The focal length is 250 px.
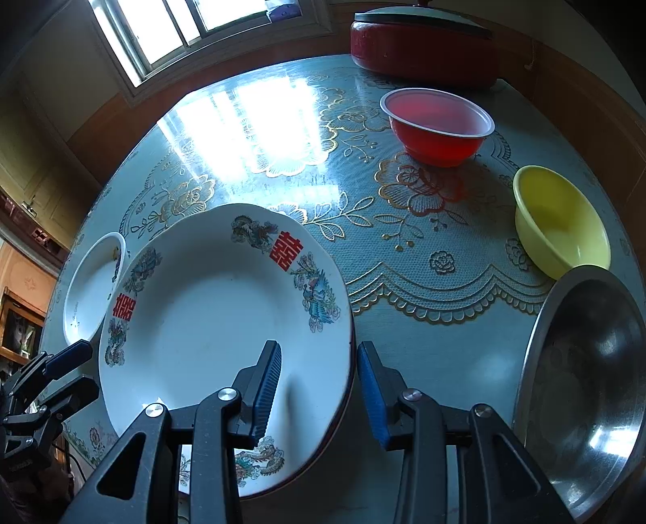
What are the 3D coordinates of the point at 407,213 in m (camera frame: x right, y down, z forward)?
(0.076, -0.057, 0.197)

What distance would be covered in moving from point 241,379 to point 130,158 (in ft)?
2.117

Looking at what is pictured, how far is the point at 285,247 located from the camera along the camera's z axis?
0.498 ft

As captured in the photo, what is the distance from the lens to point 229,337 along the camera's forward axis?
158mm

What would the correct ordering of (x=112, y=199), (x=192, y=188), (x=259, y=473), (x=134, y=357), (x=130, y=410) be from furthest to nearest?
(x=112, y=199) → (x=192, y=188) → (x=134, y=357) → (x=130, y=410) → (x=259, y=473)

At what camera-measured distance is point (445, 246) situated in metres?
0.177

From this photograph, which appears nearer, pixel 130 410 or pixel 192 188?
pixel 130 410

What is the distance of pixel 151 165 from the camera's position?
0.357 m

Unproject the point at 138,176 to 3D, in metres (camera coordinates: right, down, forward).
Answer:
(-0.339, -0.198, 0.350)

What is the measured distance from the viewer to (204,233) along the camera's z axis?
17.6 centimetres

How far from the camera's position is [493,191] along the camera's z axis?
19.2cm

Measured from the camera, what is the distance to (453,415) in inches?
2.65

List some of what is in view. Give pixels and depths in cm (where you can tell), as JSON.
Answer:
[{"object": "steel bowl", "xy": [586, 387]}, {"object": "yellow bowl", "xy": [561, 225]}, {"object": "red bowl", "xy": [438, 125], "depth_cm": 22.4}]

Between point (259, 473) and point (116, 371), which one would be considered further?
point (116, 371)

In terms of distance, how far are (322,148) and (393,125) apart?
0.293ft

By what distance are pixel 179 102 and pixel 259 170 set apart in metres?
0.676

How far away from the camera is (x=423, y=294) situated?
0.164 m

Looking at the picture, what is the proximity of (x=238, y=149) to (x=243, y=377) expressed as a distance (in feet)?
1.014
